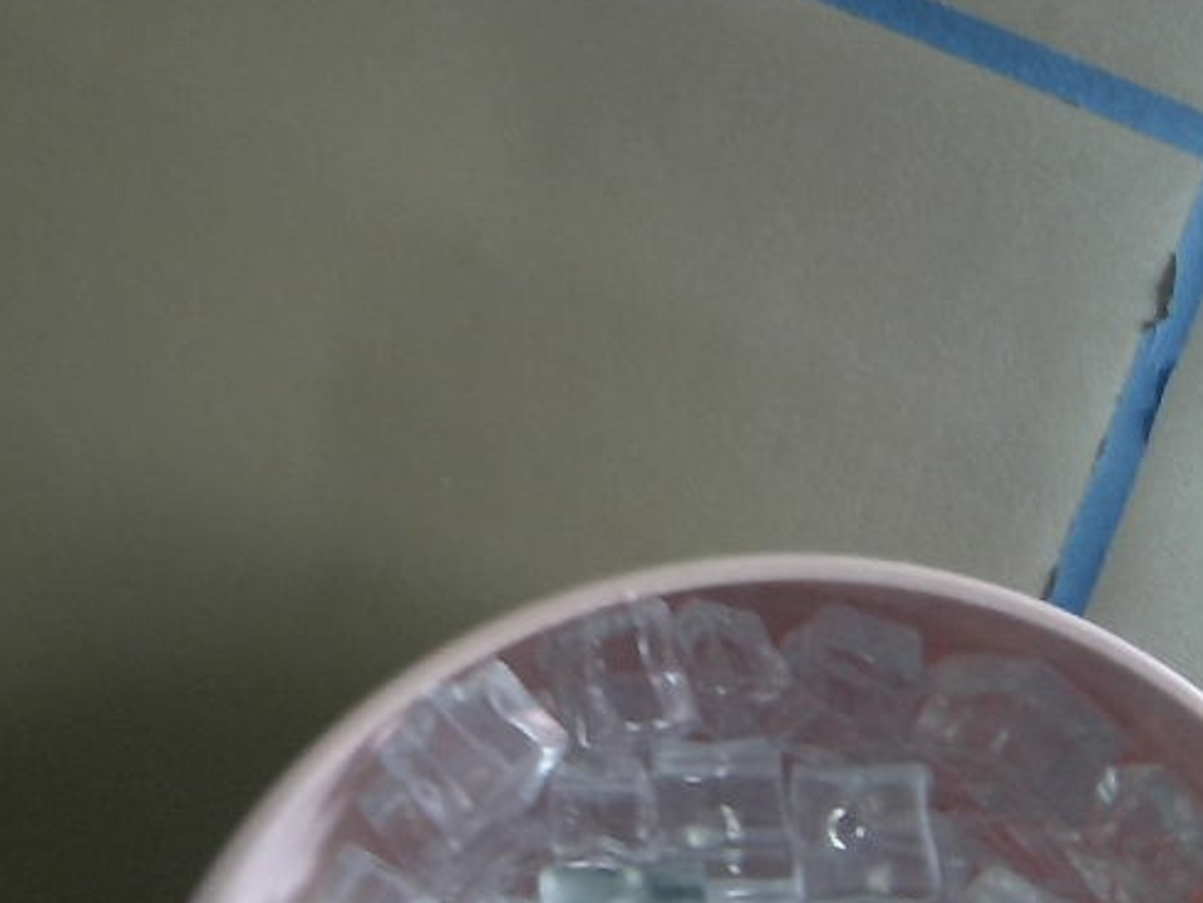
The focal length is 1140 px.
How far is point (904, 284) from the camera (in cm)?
26.8
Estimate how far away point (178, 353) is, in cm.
26.4
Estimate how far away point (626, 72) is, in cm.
26.7
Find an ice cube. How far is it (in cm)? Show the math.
Position in the image: (859, 815)
Edge pixels: (799, 835), (931, 832)
Size in pixels = sqrt((931 - 799)**2 + (835 - 832)**2) = 132 px
Physical size ~ 2.5 cm
Distance from the camera = focal length * physical size / size in pixels = 1140 * 2.5 / 132 = 21.6 cm
